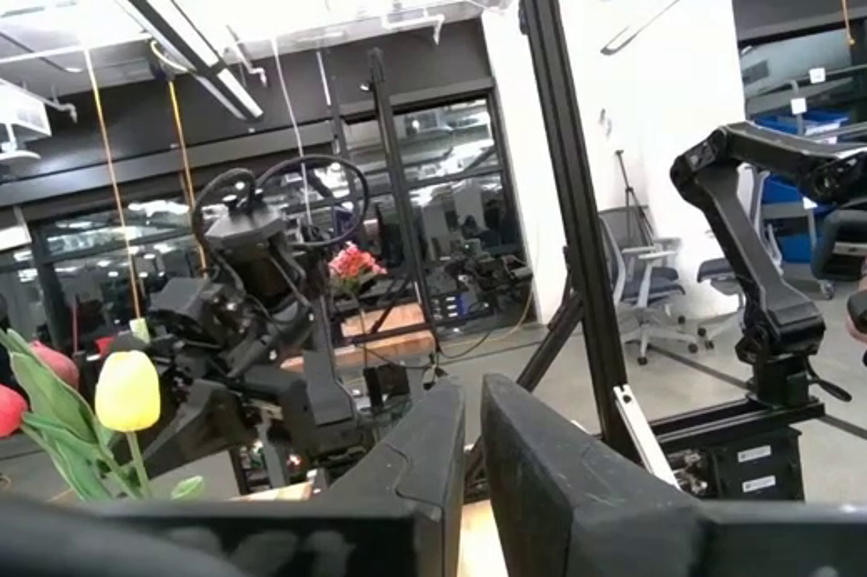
How far from the tips of my gripper is the green stem @ (132, 436) (cm)?
Answer:
33.8
